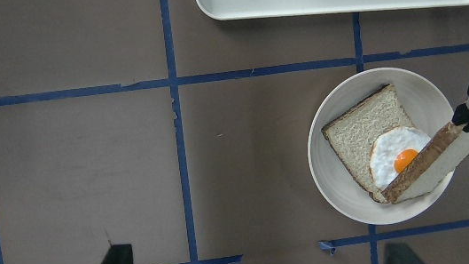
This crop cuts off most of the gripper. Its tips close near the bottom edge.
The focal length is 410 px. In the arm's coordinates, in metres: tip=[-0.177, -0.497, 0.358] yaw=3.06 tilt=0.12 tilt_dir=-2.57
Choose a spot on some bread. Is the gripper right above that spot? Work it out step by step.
Bread: pixel (452, 144)
Spot straight below the gripper: (208, 141)
Gap right in the image ≈ 0.243 m
Gap up in the image ≈ 0.003 m
Image right, in the arm's axes = (cos(yaw), sin(yaw)) = (cos(3.06), sin(3.06)) = (-0.997, 0.082)
Image up, in the arm's axes = (-sin(yaw), cos(yaw)) = (-0.082, -0.997)
Move = gap right × image right + gap up × image up = 0.243 × (-0.997, 0.082) + 0.003 × (-0.082, -0.997) = (-0.243, 0.017) m
Goal = tip + move = (-0.177, -0.497) + (-0.243, 0.017) = (-0.420, -0.480) m
Length of the move = √((-0.243)² + 0.017²) = 0.244 m
Lined up (within 0.02 m)? 0.244 ≥ 0.02, so no
